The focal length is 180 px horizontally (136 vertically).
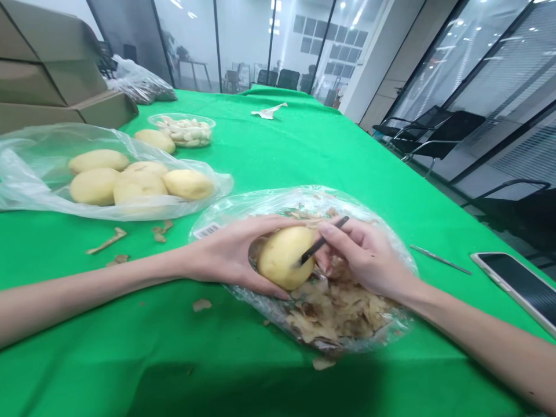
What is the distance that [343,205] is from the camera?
0.317 meters

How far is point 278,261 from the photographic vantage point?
0.569 ft

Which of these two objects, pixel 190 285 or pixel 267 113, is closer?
pixel 190 285

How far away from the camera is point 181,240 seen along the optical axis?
0.772ft

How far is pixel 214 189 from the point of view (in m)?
0.302

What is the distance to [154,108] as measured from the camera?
677 mm

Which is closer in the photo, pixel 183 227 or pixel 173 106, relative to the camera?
pixel 183 227

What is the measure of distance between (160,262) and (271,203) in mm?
174

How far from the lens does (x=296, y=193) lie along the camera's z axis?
325mm

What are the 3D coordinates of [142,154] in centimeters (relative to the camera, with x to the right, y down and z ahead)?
(-22.8, -12.0, 31.7)

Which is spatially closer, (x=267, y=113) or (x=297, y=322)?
(x=297, y=322)

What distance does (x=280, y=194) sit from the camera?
305mm

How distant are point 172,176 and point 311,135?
57.6cm

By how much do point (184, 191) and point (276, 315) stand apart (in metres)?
0.225

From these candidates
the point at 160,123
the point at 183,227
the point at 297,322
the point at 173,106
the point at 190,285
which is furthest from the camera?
the point at 173,106

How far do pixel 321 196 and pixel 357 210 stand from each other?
0.232 feet

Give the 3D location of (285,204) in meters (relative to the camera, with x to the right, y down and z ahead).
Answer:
(0.013, -0.010, 0.307)

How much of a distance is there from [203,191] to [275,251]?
175mm

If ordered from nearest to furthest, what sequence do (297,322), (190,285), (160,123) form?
1. (297,322)
2. (190,285)
3. (160,123)

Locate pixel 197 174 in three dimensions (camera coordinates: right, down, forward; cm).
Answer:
(-12.0, -6.8, 27.8)

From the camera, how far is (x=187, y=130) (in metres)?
0.423

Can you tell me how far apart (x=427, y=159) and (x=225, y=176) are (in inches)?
108.10

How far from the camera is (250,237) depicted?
0.183 meters
